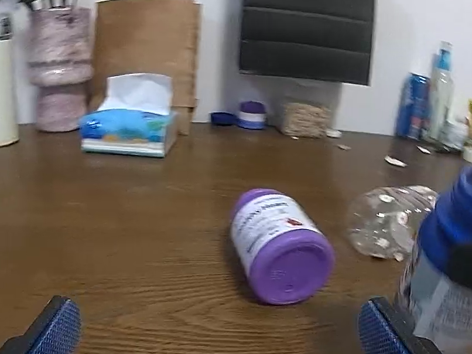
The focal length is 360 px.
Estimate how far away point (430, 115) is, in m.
0.778
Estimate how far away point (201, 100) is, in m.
0.760
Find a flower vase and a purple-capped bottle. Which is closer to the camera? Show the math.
Flower vase: pixel (59, 35), depth: about 55.9 cm
Purple-capped bottle: pixel (286, 258), depth: about 24.3 cm
Depths: 24.3 < 55.9
Closer: purple-capped bottle
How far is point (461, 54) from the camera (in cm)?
74.8
